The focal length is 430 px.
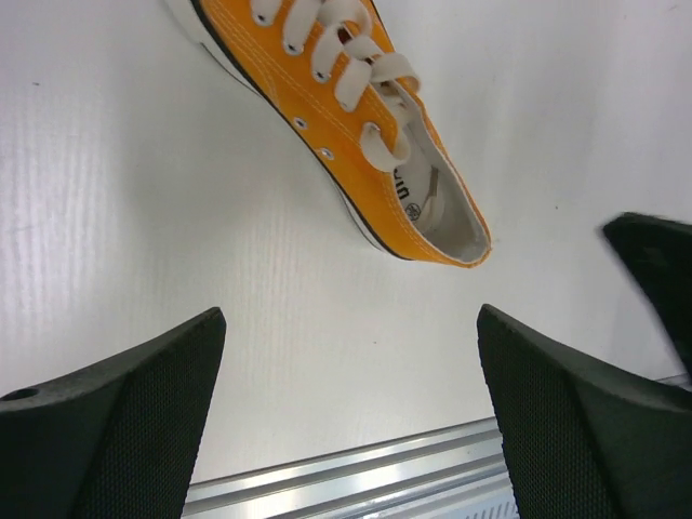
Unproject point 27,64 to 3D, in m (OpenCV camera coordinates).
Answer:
(-0.145, -0.088, 0.187)

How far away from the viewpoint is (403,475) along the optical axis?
0.36 metres

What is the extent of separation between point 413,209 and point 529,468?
0.556 feet

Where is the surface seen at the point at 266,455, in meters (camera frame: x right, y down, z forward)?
(-0.060, 0.136, 0.294)

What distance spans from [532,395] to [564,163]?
1.011 ft

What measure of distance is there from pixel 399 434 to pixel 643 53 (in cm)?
38.8

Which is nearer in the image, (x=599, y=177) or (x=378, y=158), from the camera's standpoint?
(x=378, y=158)

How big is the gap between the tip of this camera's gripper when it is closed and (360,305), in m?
0.15

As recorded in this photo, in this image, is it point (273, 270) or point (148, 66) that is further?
point (273, 270)

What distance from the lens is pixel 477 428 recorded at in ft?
1.27

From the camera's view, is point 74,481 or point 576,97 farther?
point 576,97

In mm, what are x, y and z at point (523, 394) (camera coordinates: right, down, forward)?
(44, 34, 107)

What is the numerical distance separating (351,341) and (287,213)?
4.10 inches

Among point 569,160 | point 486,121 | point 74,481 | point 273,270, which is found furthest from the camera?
point 569,160

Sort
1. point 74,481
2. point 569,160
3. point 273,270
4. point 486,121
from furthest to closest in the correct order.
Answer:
point 569,160
point 486,121
point 273,270
point 74,481

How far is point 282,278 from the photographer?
267 millimetres

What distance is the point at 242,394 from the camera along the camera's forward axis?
27.4 centimetres

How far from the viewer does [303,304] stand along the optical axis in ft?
0.91

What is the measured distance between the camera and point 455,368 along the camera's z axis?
1.167 ft

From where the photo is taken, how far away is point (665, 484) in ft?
0.20

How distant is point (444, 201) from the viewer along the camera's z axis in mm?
250

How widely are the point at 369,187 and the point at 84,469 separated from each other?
175 mm

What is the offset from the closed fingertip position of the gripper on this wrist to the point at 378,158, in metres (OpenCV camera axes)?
(0.014, -0.067, 0.049)

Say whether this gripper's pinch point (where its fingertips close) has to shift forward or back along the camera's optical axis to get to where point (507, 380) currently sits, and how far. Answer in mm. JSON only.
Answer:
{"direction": "back", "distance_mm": 31}

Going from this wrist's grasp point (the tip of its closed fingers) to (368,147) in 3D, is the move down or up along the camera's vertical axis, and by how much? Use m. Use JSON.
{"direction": "up", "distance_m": 0.071}

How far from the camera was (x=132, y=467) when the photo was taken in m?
0.09

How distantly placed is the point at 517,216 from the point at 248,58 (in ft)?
0.80
